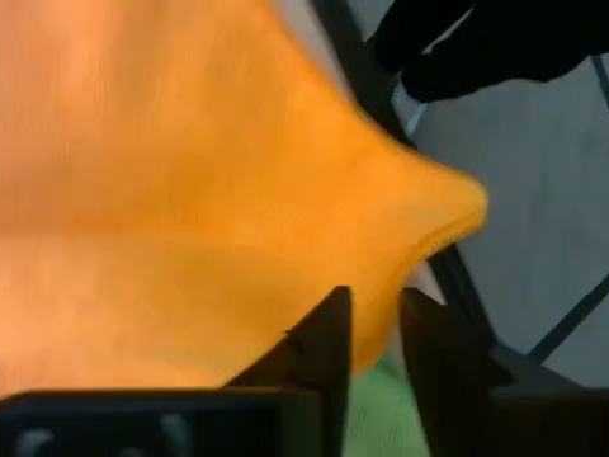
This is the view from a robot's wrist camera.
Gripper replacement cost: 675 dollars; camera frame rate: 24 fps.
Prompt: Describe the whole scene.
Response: A large piece of orange cloth fills most of the left and middle of the view, with a bit of green material below it. Dark gripper fingers reach in from the bottom, and another black shape is at the top right. Behind them is a plain grey surface crossed by dark bars or lines, and the picture is quite blurry.

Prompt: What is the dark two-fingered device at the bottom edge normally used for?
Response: Gripping and picking up objects.

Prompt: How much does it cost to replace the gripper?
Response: 675 dollars

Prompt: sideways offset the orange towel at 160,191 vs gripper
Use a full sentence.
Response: Lining my fingers up with the orange towel at 160,191 takes a sideways move of 7.3 cm to the left.

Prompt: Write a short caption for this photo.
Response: A blurry close-up of bright fabric in front of a robot's gripper.

